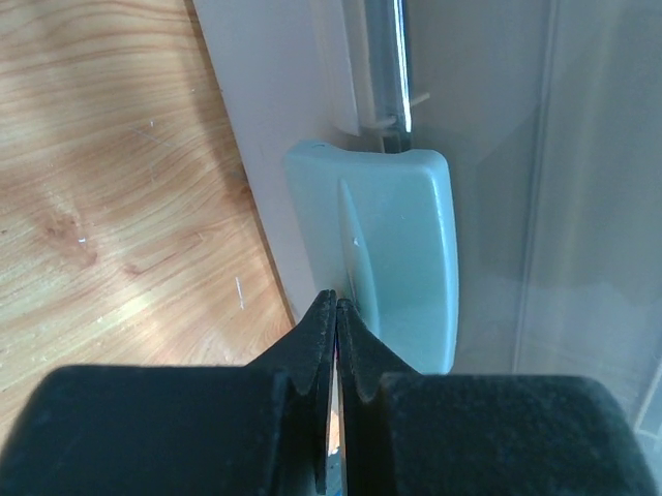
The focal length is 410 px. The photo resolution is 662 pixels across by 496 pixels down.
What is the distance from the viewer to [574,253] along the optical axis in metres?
0.122

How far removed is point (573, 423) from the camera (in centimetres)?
3.1

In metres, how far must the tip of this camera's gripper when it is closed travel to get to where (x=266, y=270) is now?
0.112

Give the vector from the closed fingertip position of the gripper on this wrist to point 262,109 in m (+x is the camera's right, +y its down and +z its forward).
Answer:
(-0.031, -0.079, 0.021)

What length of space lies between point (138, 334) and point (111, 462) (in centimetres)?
19.6

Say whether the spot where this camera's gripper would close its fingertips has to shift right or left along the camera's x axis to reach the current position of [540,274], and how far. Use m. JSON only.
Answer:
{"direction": "right", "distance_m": 0.068}

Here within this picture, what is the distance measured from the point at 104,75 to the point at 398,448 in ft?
0.606

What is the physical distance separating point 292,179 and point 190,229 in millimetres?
98

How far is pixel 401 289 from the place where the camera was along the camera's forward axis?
129mm

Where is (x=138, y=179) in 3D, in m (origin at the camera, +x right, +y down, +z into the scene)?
(-0.090, -0.033, 0.182)

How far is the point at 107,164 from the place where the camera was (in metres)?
0.171

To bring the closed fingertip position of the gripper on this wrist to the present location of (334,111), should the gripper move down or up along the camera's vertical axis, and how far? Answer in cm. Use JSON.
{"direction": "up", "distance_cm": 6.2}

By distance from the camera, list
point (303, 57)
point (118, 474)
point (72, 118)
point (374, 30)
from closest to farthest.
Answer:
point (118, 474)
point (374, 30)
point (303, 57)
point (72, 118)

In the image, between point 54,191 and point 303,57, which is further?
point 54,191

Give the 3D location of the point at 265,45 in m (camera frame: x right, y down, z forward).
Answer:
(-0.027, -0.076, 0.148)

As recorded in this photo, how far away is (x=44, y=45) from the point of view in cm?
14.5

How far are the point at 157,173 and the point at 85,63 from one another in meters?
0.051

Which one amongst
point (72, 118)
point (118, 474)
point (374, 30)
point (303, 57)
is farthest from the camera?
point (72, 118)

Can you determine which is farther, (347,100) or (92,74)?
(92,74)

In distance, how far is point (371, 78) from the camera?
110 mm

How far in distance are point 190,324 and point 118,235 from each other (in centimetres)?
6.6

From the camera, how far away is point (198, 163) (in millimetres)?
200

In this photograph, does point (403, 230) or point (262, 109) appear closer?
point (403, 230)

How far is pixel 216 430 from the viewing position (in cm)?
3.1

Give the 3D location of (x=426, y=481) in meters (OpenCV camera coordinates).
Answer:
(0.006, 0.016, 0.029)

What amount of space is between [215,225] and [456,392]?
20.1 cm

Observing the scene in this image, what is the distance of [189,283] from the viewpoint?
0.710 ft
